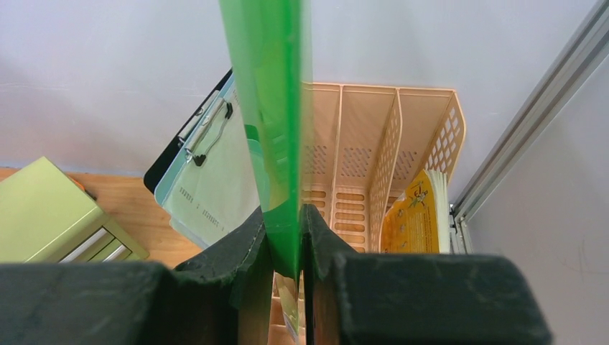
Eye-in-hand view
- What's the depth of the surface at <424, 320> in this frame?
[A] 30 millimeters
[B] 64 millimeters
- A
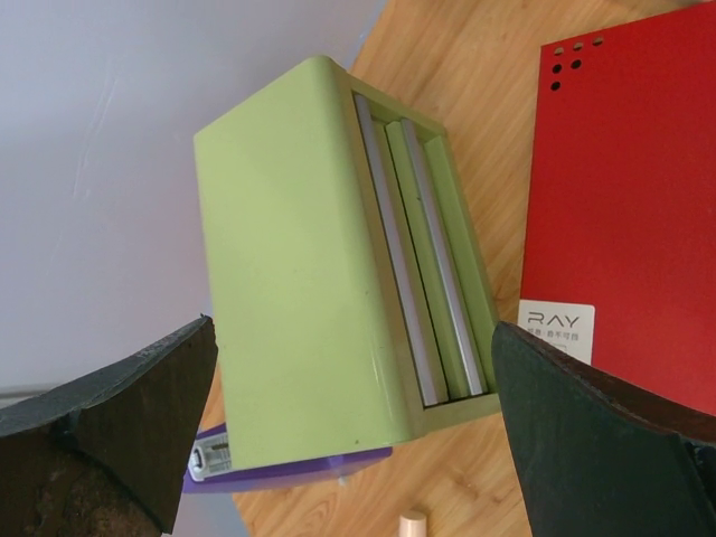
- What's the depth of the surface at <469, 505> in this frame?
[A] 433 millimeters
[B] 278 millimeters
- A
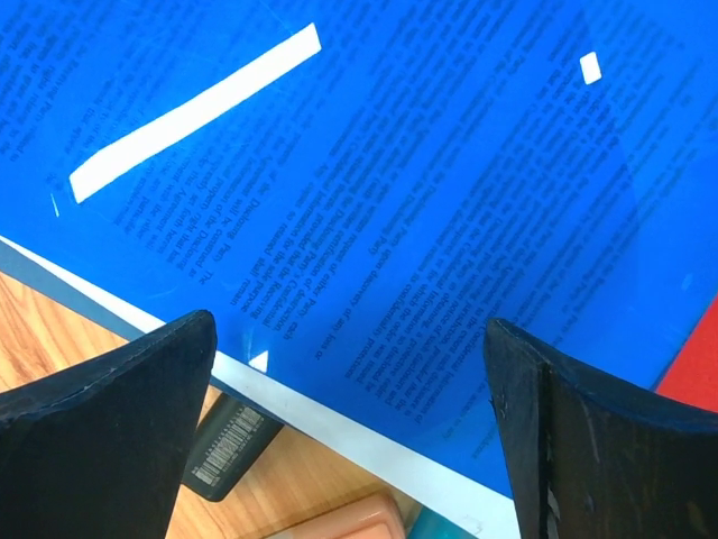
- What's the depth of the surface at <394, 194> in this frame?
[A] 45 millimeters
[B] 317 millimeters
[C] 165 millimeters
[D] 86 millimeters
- C
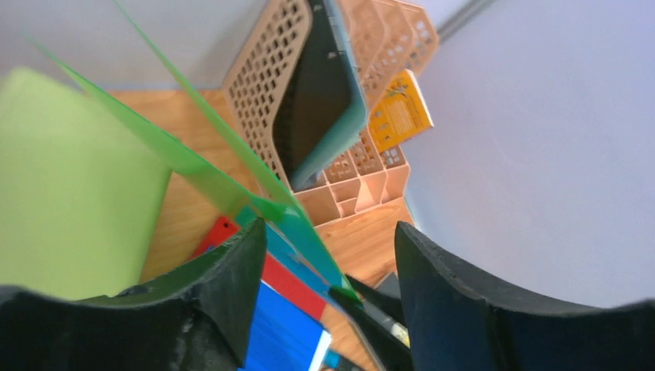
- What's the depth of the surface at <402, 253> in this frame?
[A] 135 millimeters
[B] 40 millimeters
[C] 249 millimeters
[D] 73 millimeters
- A
